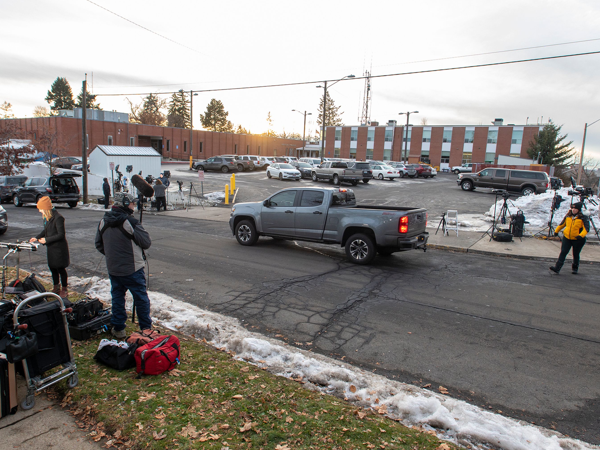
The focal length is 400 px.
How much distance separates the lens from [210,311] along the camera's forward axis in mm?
6597

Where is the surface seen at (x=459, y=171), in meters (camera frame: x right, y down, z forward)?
(22.09, -7.44, 56.37)

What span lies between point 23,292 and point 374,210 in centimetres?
761

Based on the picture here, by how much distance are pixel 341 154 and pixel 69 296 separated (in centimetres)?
7219

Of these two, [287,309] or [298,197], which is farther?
[298,197]

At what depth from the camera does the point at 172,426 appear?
11.4ft

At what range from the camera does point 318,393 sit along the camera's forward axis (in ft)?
13.7

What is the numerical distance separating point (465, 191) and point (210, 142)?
1780 inches

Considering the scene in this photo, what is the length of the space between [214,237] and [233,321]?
25.0ft

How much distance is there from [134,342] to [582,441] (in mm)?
4594

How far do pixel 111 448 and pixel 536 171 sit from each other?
105 feet

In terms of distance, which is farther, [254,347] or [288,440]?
[254,347]

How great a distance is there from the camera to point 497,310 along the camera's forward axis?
705 cm

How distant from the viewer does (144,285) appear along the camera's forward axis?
17.4 feet

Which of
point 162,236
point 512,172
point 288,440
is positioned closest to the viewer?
point 288,440

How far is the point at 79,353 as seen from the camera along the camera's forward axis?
481cm

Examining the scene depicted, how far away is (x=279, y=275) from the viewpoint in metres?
8.89

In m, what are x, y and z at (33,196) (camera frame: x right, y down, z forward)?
(-15.48, -1.63, 22.75)

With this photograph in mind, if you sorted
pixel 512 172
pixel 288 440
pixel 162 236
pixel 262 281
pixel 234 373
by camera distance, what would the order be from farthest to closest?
1. pixel 512 172
2. pixel 162 236
3. pixel 262 281
4. pixel 234 373
5. pixel 288 440

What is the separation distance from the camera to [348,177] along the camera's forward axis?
109 feet

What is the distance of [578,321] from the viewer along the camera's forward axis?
665cm

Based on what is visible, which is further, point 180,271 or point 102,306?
point 180,271

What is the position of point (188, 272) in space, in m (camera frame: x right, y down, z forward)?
(-2.54, 1.07, 9.01)
